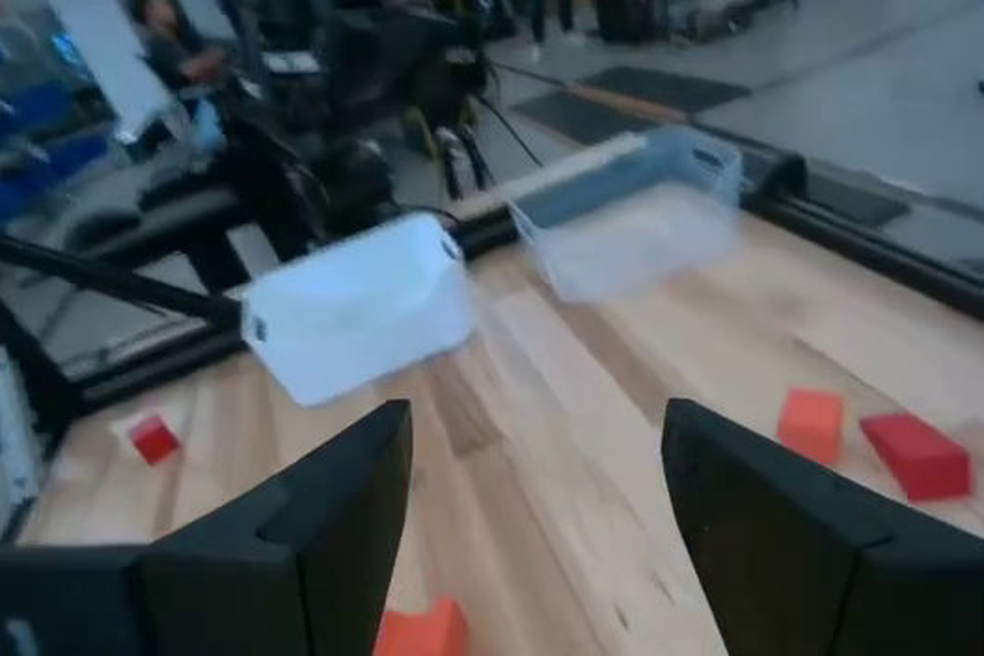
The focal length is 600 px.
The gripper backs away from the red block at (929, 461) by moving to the left.
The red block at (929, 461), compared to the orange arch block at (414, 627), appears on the right side in the image.
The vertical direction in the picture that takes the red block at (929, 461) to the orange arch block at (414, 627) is down.
